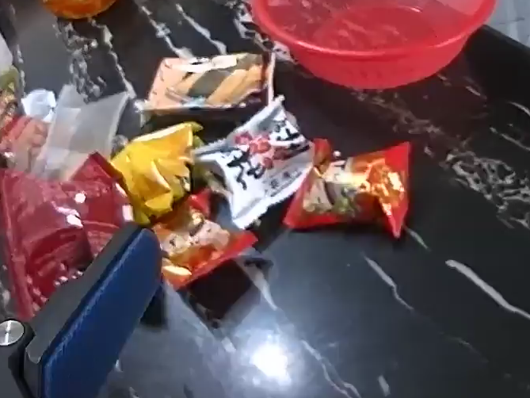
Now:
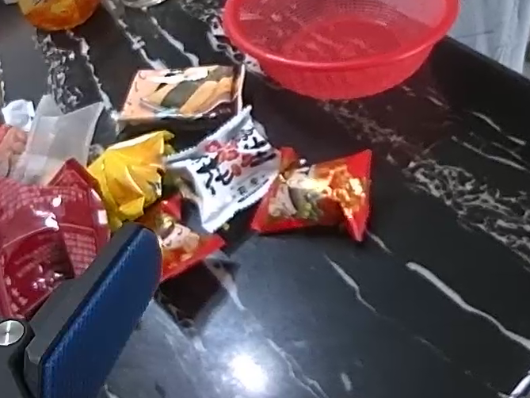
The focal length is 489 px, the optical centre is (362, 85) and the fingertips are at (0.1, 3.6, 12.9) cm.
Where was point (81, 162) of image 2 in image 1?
[104, 155]
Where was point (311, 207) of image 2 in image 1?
[348, 202]
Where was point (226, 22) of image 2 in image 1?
[255, 8]
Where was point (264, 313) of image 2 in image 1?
[297, 313]
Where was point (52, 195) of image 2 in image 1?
[75, 190]
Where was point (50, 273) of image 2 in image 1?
[72, 272]
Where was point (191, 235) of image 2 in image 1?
[221, 231]
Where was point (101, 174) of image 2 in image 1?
[126, 168]
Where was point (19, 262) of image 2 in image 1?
[40, 261]
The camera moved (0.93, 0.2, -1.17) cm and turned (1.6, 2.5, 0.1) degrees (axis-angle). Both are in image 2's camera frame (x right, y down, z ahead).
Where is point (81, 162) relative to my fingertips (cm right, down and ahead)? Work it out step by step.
Same point in image 1: (104, 155)
Lens distortion: too large to triangulate
Depth by eye ≈ 27.8 cm
Right of the camera ≈ -18.3 cm
Down from the camera ≈ 5.0 cm
From the fingertips = (right, down, depth) − fingertips = (-18.3, 5.0, 27.8) − (0.1, 3.6, 12.9) = (-18.4, 1.4, 14.9) cm
Between the fingers? no
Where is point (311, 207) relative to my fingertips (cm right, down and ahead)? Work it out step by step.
Same point in image 1: (348, 202)
Lens distortion: small
With the camera's turn undone = (348, 202) rotated by (-1.6, -2.5, -0.1) degrees = (327, 217)
Parallax in x = 327 − 311 = 16 px
Pixels from centre = 327 − 362 = -35 px
Depth = (focal length × move right − pixels from centre × move ahead) / parallax = (489 × 0.93 − (-35) × (-1.17)) / 16 = (454.77 − 40.95) / 16 = 413.82 / 16 = 25.9 cm
Right of the camera ≈ -2.8 cm
Down from the camera ≈ 6.6 cm
From the fingertips = (right, down, depth) − fingertips = (-2.8, 6.6, 25.9) − (0.1, 3.6, 12.9) = (-2.9, 3.0, 13.0) cm
Between the fingers? no
